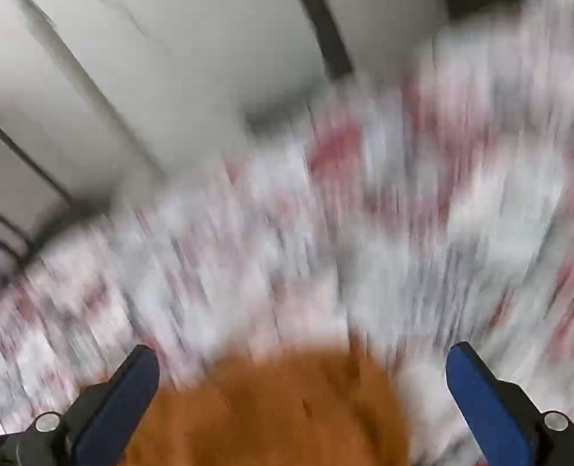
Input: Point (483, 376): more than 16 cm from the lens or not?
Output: No.
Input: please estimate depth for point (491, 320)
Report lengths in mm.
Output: 184 mm.
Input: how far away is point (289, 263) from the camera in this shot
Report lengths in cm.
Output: 26.5 cm.
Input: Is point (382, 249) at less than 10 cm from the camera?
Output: No.
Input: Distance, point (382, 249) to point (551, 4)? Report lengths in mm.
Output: 357 mm.
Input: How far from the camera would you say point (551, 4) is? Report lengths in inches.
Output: 10.1 in.
